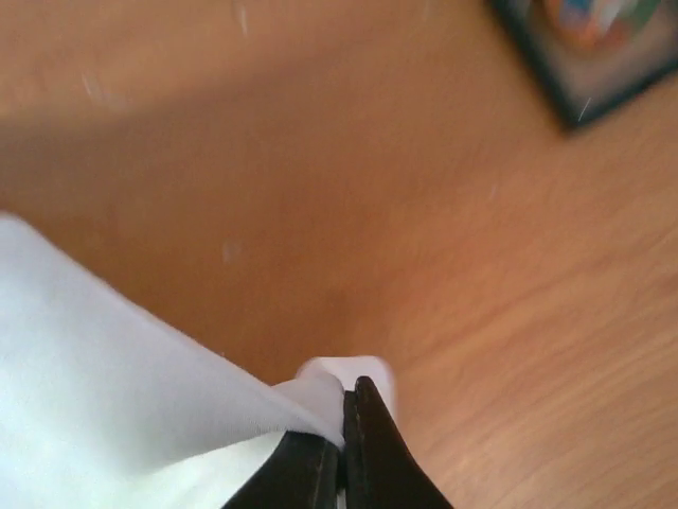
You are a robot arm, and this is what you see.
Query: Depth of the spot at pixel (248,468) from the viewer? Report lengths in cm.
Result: 16.0
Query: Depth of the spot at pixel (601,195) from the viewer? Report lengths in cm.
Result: 16.6
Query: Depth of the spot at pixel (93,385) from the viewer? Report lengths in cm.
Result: 16.3
